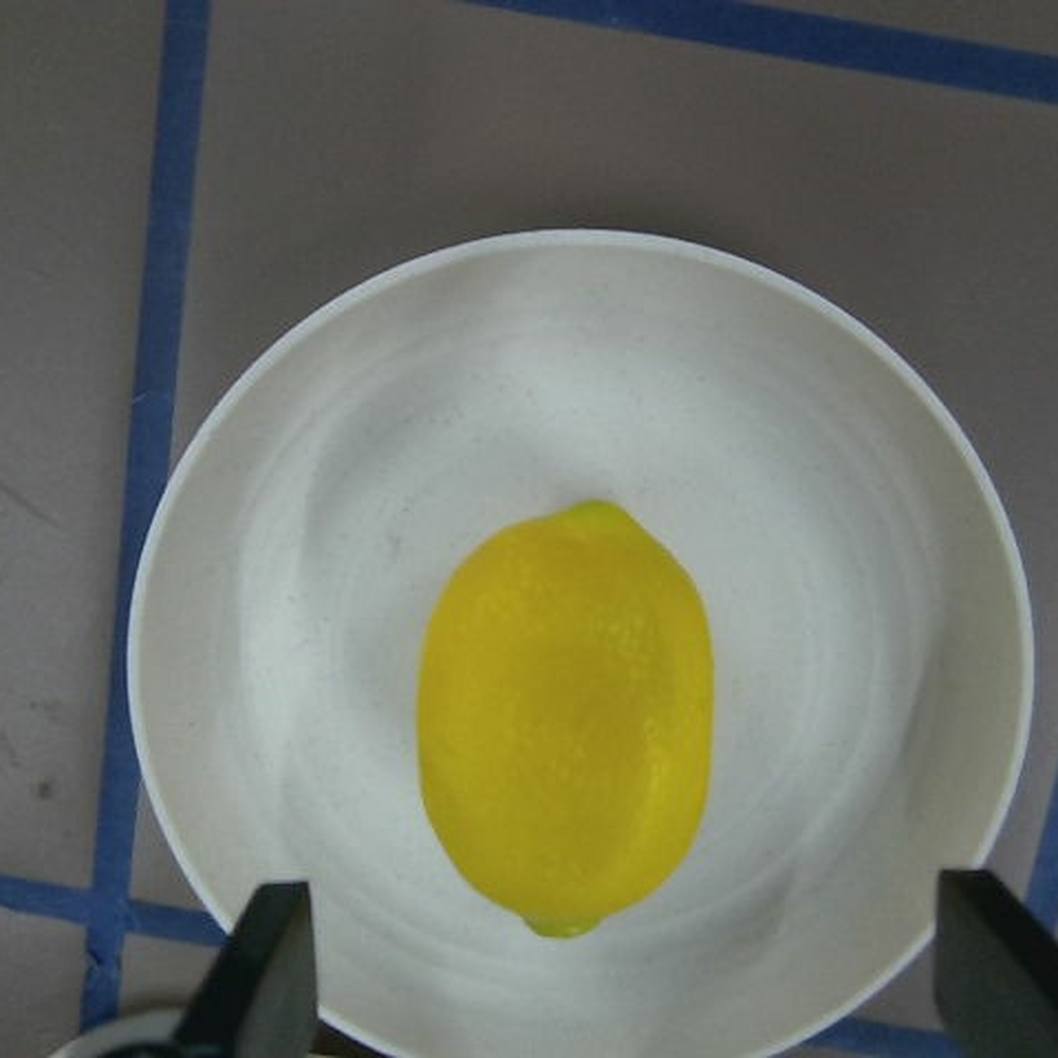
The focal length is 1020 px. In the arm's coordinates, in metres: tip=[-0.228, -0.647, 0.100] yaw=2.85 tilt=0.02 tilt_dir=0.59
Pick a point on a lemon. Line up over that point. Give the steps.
Lemon: at (565, 715)
Spot straight below the gripper: (610, 821)
Gap right in the image ≈ -0.008 m
Gap up in the image ≈ 0.020 m
Image right, in the arm's axes = (cos(yaw), sin(yaw)) = (cos(2.85), sin(2.85)) = (-0.958, 0.287)
Image up, in the arm's axes = (-sin(yaw), cos(yaw)) = (-0.287, -0.958)
Move = gap right * image right + gap up * image up = -0.008 * (-0.958, 0.287) + 0.020 * (-0.287, -0.958) = (0.002, -0.021) m
Goal = tip + move = (-0.228, -0.647) + (0.002, -0.021) = (-0.226, -0.668) m
Distance to move = sqrt(0.002^2 + (-0.021)^2) = 0.021 m
Lined up to begin with (within 0.02 m)? 0.021 >= 0.02, so no
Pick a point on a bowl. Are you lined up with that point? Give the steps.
Bowl: at (505, 380)
Spot straight below the gripper: (610, 821)
Gap right in the image ≈ -0.021 m
Gap up in the image ≈ 0.084 m
Image right, in the arm's axes = (cos(yaw), sin(yaw)) = (cos(2.85), sin(2.85)) = (-0.958, 0.287)
Image up, in the arm's axes = (-sin(yaw), cos(yaw)) = (-0.287, -0.958)
Move = gap right * image right + gap up * image up = -0.021 * (-0.958, 0.287) + 0.084 * (-0.287, -0.958) = (-0.004, -0.086) m
Goal = tip + move = (-0.228, -0.647) + (-0.004, -0.086) = (-0.232, -0.733) m
Distance to move = sqrt((-0.004)^2 + (-0.086)^2) = 0.086 m
Lined up (within 0.02 m)? 0.086 >= 0.02, so no
